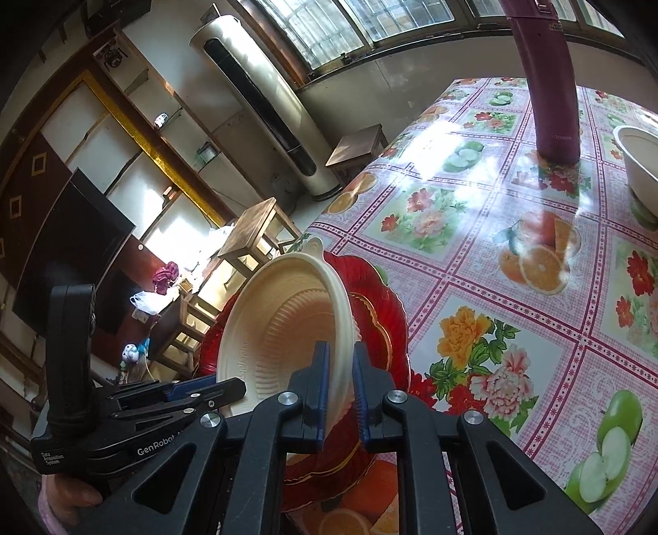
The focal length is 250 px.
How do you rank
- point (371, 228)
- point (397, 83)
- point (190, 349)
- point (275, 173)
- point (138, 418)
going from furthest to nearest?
point (275, 173), point (190, 349), point (397, 83), point (371, 228), point (138, 418)

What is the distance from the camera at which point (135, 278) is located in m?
1.48

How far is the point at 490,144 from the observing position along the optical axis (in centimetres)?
25.5

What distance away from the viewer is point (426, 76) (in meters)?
0.95

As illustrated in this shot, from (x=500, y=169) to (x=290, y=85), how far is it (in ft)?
6.45

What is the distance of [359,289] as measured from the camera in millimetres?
169

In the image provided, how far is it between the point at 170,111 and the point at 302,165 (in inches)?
44.70

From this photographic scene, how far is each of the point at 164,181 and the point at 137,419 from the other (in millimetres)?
1962

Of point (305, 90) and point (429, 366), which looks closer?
point (429, 366)

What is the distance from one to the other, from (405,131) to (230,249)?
104.7 cm

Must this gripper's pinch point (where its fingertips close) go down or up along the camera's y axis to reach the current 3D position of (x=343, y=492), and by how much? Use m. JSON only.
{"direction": "down", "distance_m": 0.073}

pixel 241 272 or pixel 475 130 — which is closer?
pixel 475 130

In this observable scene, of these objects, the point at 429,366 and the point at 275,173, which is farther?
the point at 275,173

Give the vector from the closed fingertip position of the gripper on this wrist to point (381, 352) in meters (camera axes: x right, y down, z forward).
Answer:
(0.026, 0.003, 0.011)

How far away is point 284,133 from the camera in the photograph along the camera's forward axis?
5.084 feet

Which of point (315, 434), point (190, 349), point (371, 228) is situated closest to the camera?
point (315, 434)

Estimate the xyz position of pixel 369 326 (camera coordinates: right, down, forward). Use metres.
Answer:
(0.021, 0.026, 0.153)

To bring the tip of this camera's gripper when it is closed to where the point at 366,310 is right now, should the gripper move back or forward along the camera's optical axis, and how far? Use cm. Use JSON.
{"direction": "forward", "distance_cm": 3.0}

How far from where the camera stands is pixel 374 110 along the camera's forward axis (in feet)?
4.56

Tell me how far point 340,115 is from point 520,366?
196.8cm

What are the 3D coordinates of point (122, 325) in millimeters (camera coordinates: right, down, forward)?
(-1687, 330, 1465)

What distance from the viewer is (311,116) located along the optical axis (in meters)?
1.74

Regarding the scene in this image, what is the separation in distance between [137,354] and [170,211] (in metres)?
1.13

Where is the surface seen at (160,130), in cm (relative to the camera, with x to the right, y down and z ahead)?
(-124.1, -108.6, 122.5)

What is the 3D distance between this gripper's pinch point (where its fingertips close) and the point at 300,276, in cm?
7.1

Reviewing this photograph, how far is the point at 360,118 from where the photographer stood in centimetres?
152.4

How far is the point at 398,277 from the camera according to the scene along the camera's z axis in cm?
21.8
